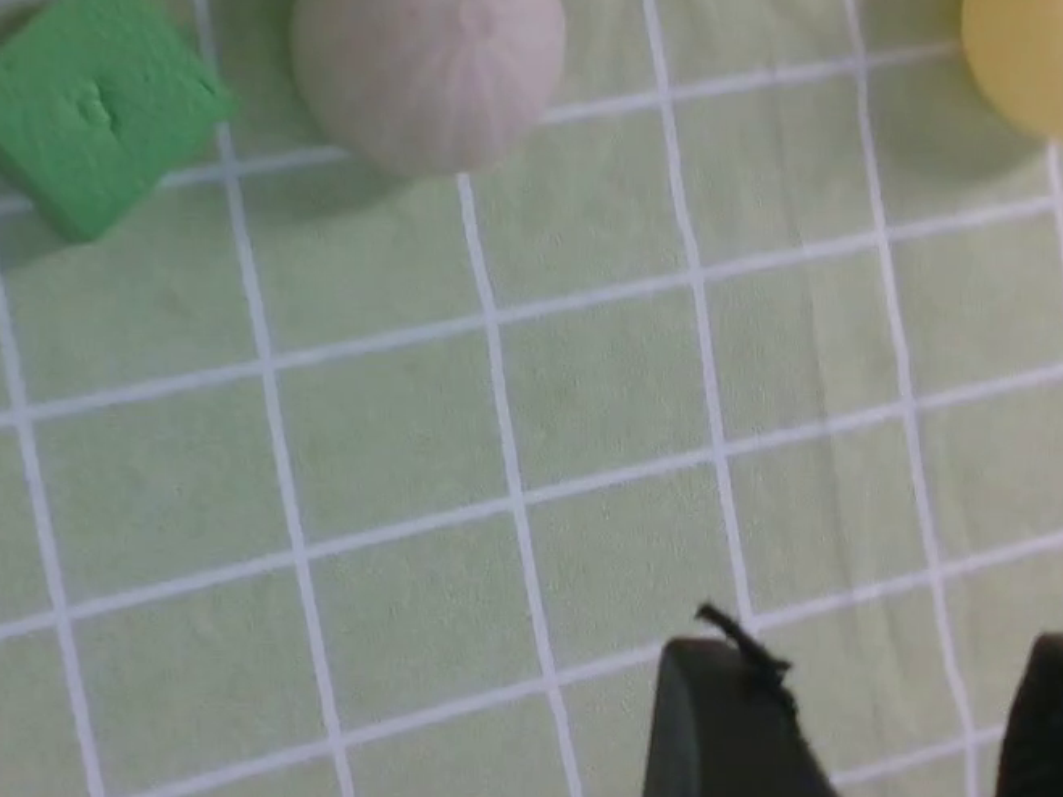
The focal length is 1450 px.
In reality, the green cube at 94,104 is 3.8 cm wide.
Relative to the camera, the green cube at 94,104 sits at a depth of 24.5 cm.
